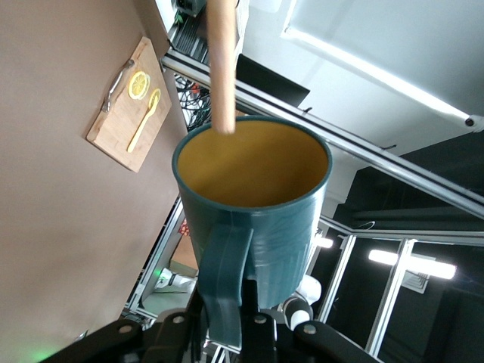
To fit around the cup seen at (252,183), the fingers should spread 6.5 cm.
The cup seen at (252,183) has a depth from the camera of 19.4 cm.
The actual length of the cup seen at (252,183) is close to 10.9 cm.
